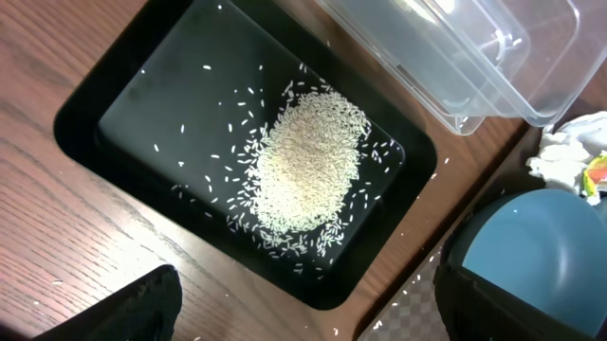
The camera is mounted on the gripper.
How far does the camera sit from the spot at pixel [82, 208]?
From where the picture was taken, the spot at pixel [82, 208] is about 10.1 inches away.
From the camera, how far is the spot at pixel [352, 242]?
Looking through the camera, the spot at pixel [352, 242] is about 12.3 inches away.
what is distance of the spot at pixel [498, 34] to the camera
The z-distance from the camera to the spot at pixel [498, 34] is 12.9 inches.
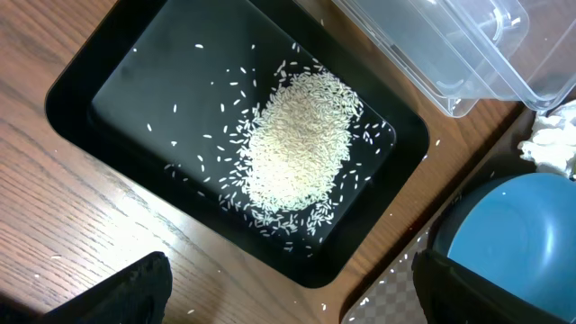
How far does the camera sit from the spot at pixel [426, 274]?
From where the picture was taken, the spot at pixel [426, 274] is about 3.4 inches away.
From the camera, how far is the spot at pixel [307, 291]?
Looking through the camera, the spot at pixel [307, 291] is about 12.2 inches away.
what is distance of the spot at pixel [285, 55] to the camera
The z-distance from the camera to the spot at pixel [285, 55] is 10.6 inches.
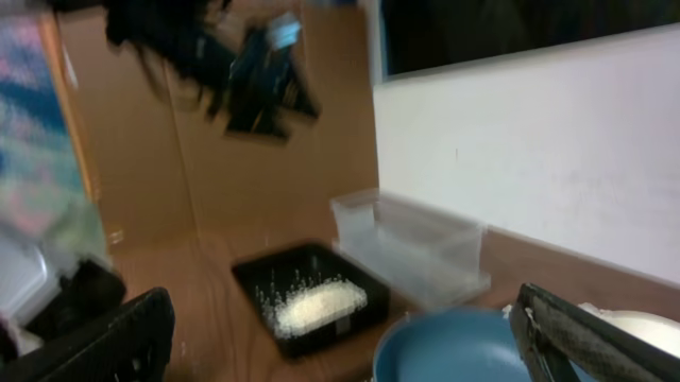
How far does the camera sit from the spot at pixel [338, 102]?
From where the picture was taken, the spot at pixel [338, 102] is about 43.2 inches away.
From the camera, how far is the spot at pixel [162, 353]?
Looking through the camera, the spot at pixel [162, 353] is about 3.5 inches away.
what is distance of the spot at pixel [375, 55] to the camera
The z-distance from the camera to the spot at pixel [375, 55] is 44.2 inches.
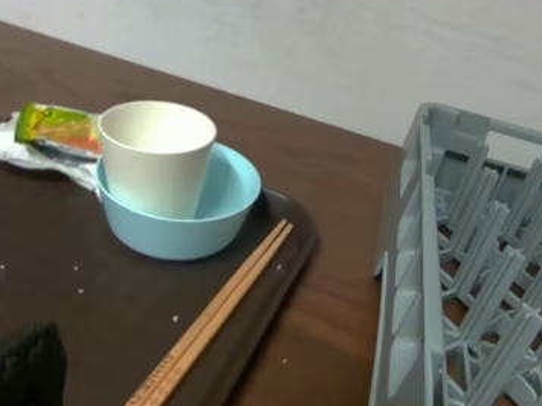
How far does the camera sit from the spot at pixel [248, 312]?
From where the picture was taken, the spot at pixel [248, 312] is about 13.0 inches away.
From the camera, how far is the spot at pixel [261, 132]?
Looking through the camera, the spot at pixel [261, 132] is about 22.3 inches away.
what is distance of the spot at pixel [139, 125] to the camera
The z-distance from the camera to the spot at pixel [139, 125] is 13.7 inches.
